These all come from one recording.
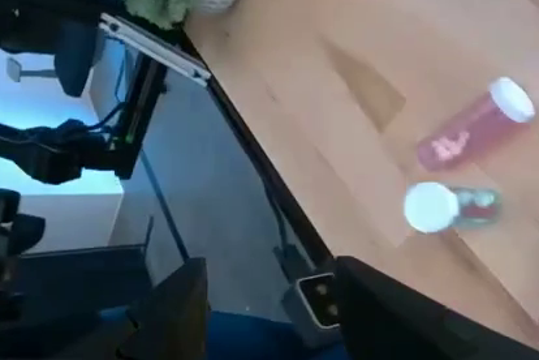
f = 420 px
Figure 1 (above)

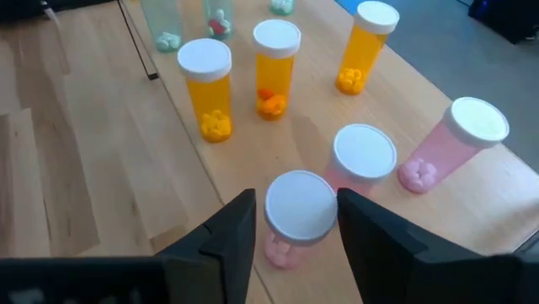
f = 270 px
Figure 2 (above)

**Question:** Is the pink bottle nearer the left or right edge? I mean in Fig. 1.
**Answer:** right

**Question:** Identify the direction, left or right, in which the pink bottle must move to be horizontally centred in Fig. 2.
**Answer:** left

